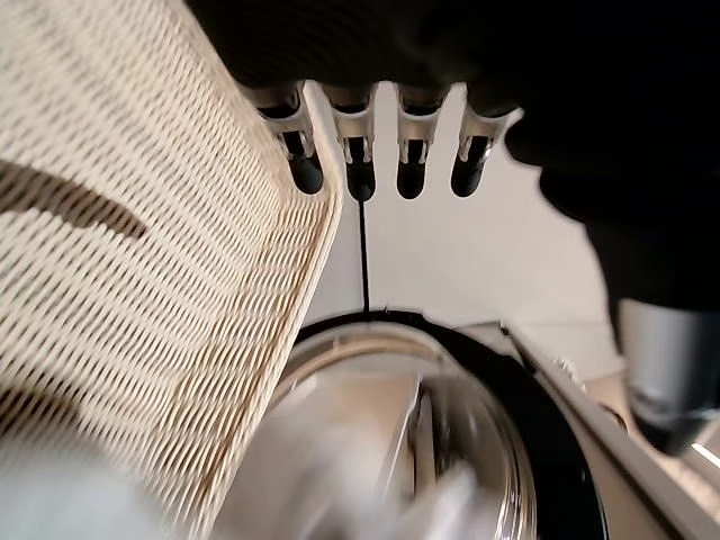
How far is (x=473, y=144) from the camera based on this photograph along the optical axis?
0.434 ft

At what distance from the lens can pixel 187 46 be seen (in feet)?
0.852

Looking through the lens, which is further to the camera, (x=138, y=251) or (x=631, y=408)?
(x=138, y=251)

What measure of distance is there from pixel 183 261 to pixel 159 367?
0.261 feet

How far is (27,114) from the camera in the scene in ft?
0.596

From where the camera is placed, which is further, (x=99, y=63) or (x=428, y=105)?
(x=99, y=63)

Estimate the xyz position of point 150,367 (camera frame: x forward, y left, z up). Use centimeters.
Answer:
(24.8, 15.3, -5.4)

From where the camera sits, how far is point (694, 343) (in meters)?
0.070

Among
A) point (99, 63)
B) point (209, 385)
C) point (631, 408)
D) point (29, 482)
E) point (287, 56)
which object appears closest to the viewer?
point (287, 56)

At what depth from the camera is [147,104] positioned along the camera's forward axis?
239 mm

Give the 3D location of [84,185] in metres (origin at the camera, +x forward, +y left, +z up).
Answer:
(0.209, 0.167, 0.062)

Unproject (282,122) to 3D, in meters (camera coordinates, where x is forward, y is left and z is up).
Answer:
(0.110, 0.026, 0.053)

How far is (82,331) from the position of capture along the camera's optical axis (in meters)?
0.209

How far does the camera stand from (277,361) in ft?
0.930

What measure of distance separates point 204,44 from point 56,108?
128mm

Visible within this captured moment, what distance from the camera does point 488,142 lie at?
129 mm

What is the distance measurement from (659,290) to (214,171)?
0.304 m

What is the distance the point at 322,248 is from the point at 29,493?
0.253m

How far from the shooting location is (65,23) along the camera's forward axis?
19.2cm

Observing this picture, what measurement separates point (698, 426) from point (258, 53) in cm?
12.6

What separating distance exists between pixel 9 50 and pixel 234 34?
20.5 cm

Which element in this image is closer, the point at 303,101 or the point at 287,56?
the point at 287,56

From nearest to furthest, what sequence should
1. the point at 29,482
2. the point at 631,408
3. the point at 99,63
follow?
the point at 631,408, the point at 29,482, the point at 99,63
